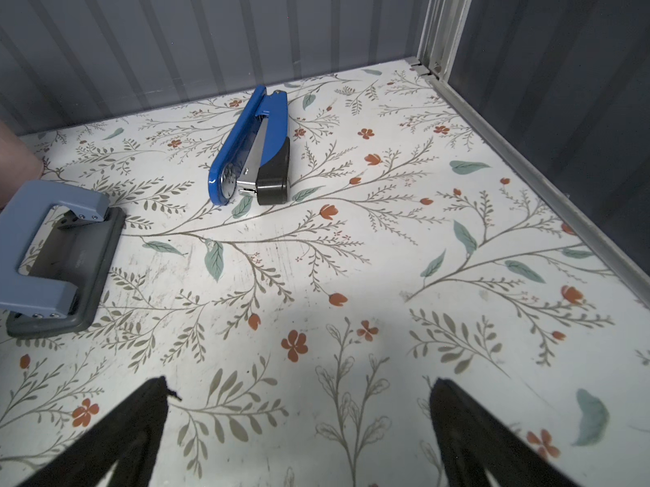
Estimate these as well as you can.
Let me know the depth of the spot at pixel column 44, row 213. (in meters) 0.175 meters
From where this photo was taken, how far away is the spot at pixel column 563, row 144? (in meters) 0.287 meters
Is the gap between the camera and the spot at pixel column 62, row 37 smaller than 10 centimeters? no
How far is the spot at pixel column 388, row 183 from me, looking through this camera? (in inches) 9.6 inches
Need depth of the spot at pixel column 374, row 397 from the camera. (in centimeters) 15.3 centimeters
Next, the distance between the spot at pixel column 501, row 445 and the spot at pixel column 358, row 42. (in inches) 18.0 inches
